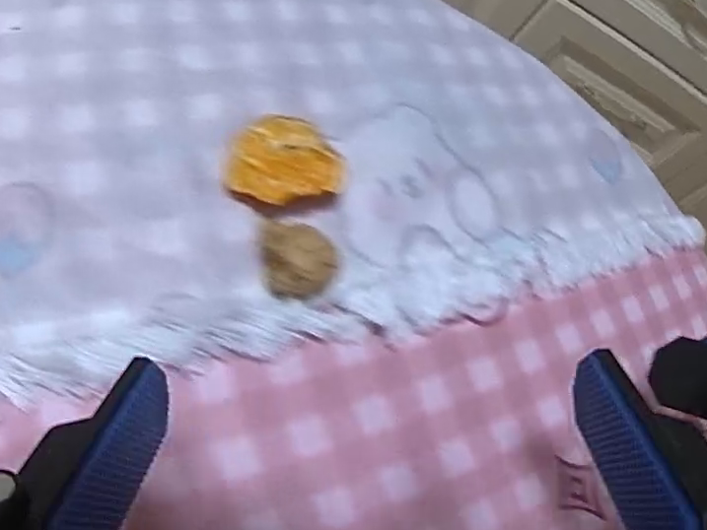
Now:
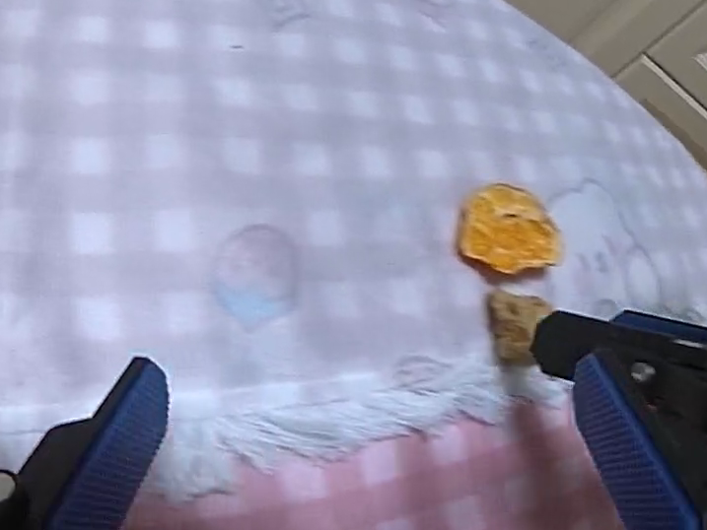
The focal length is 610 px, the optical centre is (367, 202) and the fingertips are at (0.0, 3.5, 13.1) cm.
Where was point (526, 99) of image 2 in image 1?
[328, 33]
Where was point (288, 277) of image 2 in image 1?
[45, 227]
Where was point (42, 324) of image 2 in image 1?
out of view
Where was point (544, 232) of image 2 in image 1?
[326, 160]
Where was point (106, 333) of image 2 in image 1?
out of view
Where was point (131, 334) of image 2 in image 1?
out of view
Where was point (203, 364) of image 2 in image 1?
out of view
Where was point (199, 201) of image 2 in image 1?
out of view
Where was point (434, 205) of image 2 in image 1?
[203, 145]
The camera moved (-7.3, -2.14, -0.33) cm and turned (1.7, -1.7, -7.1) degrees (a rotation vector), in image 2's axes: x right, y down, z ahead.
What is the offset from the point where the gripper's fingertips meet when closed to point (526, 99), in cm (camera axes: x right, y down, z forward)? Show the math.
Match in image 1: (328, 33)
Lens distortion: small
With the camera's turn undone = (328, 33) rotated by (-1.7, 1.7, 7.1) degrees = (366, 50)
Parallax in x = 366 - 526 = -160 px
Pixels from centre = 366 - 367 = -1 px
Depth = (focal length * move right - pixels from centre * move ahead) / parallax = (610 * (-7.3) - (-1) * (-0.33)) / (-160) = (-4453 - 0.33) / (-160) = -4453.33 / (-160) = 27.8 cm
Right of the camera: about 7.5 cm
Down from the camera: about -4.9 cm
From the fingertips = (right, down, depth) - fingertips = (7.5, -4.9, 27.8) - (0.0, 3.5, 13.1) = (7.5, -8.4, 14.7) cm
If I closed now, would that point be between the fingertips? no
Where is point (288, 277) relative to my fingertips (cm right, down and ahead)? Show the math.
Match in image 1: (45, 227)
Lens distortion: too large to triangulate
Depth: about 17.8 cm
Right of the camera = (x - centre x) * depth / focal length = (288 - 367) * 17.8 / 610 = -2.3 cm
Down from the camera = (y - centre y) * depth / focal length = (277 - 202) * 17.8 / 610 = 2.2 cm
From the fingertips = (right, down, depth) - fingertips = (-2.3, 2.2, 17.8) - (0.0, 3.5, 13.1) = (-2.3, -1.3, 4.7) cm
If I closed now, would that point be between the fingertips? no
